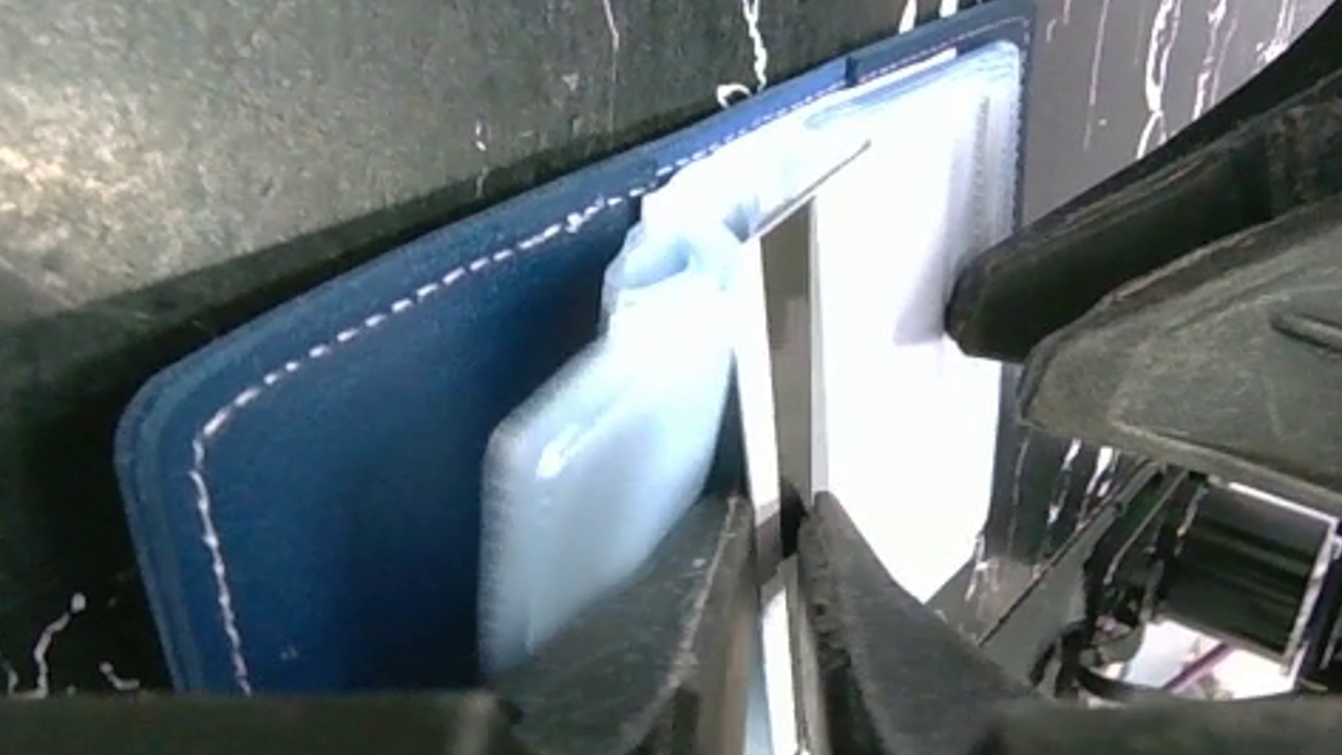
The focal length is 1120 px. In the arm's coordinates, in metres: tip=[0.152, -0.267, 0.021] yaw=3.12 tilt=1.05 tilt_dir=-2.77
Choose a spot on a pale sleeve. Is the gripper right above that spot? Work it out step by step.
Pale sleeve: pixel (566, 498)
Spot straight below the gripper: (717, 497)
Offset right in the image ≈ -0.043 m
Offset up in the image ≈ 0.032 m
Image right, in the arm's axes = (cos(yaw), sin(yaw)) = (cos(3.12), sin(3.12)) = (-1.000, 0.022)
Image up, in the arm's axes = (-sin(yaw), cos(yaw)) = (-0.022, -1.000)
Move = offset right × image right + offset up × image up = -0.043 × (-1.000, 0.022) + 0.032 × (-0.022, -1.000) = (0.042, -0.033) m
Target = tip + move = (0.152, -0.267) + (0.042, -0.033) = (0.194, -0.300) m
Distance to move = √(0.042² + (-0.033)²) = 0.053 m
Lined up (within 0.02 m)? 0.053 ≥ 0.02, so no
